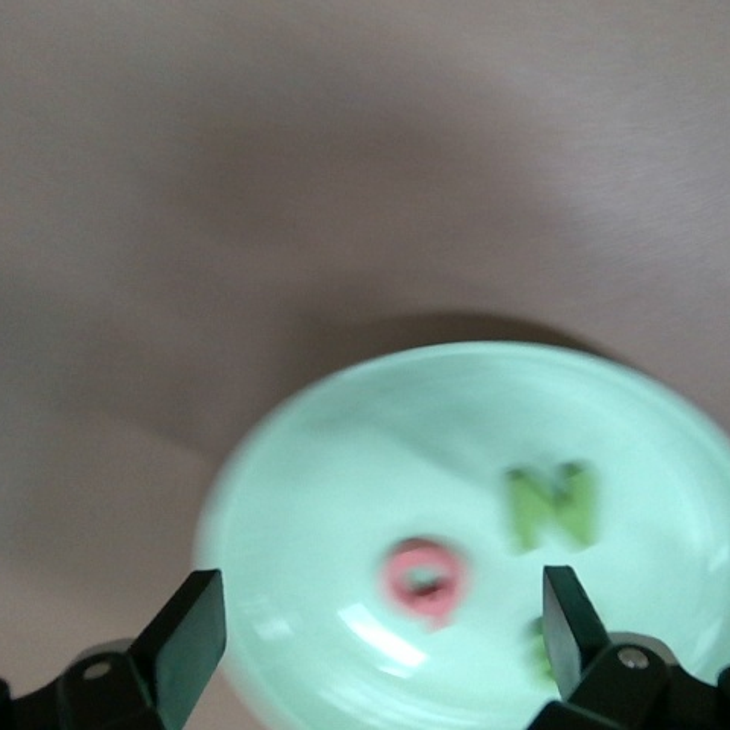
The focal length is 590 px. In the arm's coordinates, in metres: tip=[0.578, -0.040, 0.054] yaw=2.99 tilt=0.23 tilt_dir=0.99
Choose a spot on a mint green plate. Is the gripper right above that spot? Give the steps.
Mint green plate: at (396, 452)
Going straight down, the gripper lands at: (406, 478)
Gap right in the image ≈ -0.004 m
Gap up in the image ≈ 0.011 m
Image right, in the arm's axes = (cos(yaw), sin(yaw)) = (cos(2.99), sin(2.99)) = (-0.989, 0.151)
Image up, in the arm's axes = (-sin(yaw), cos(yaw)) = (-0.151, -0.989)
Move = gap right · image right + gap up · image up = -0.004 · (-0.989, 0.151) + 0.011 · (-0.151, -0.989) = (0.002, -0.011) m
Target = tip + move = (0.578, -0.040) + (0.002, -0.011) = (0.580, -0.051) m
Length of the move = √(0.002² + (-0.011)²) = 0.011 m
Lined up (within 0.02 m)? 0.011 < 0.02, so yes
